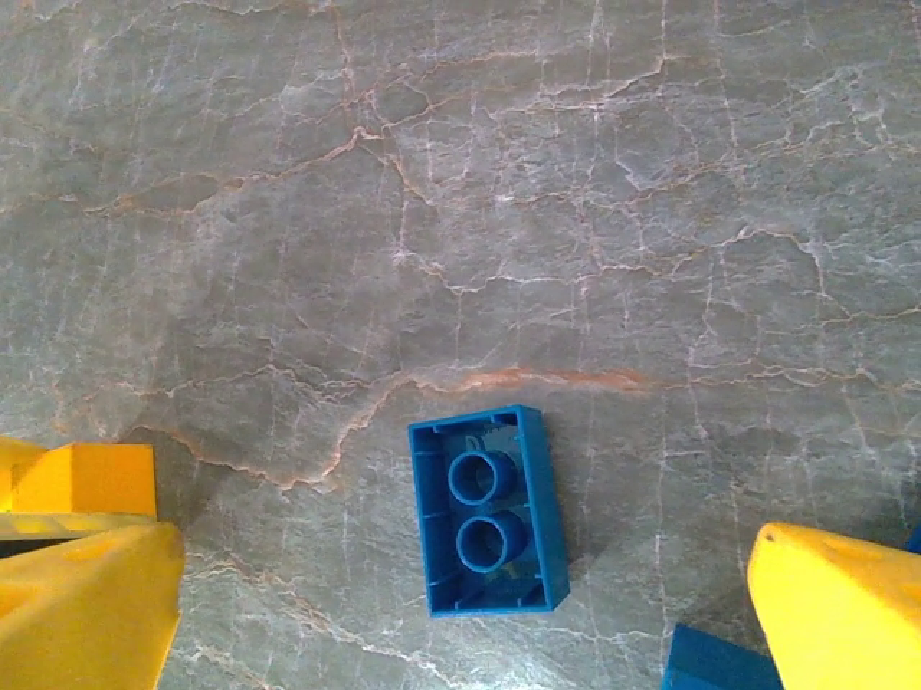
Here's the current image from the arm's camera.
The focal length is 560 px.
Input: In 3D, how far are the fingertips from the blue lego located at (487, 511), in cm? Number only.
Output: 5.7
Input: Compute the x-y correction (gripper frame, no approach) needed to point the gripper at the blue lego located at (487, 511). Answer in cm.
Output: 0.5 to the right, 3.4 down
